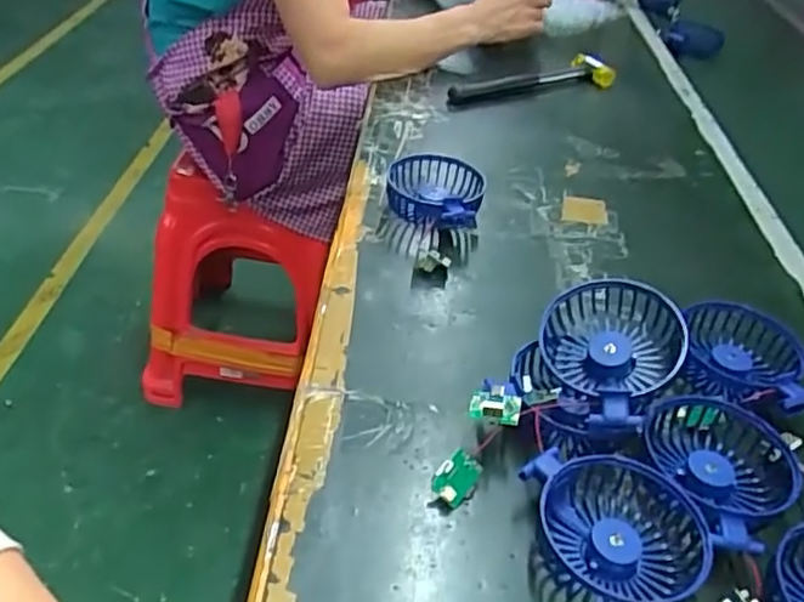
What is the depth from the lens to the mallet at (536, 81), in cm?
92.8
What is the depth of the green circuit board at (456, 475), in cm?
42.6
